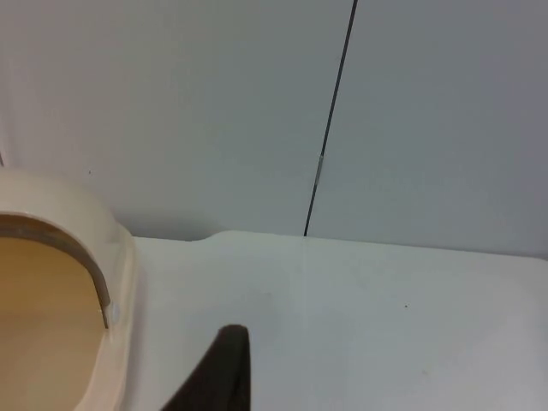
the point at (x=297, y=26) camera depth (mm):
523
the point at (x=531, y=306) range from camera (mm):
699
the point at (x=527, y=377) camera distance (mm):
611
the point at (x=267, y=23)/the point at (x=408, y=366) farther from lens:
point at (x=408, y=366)
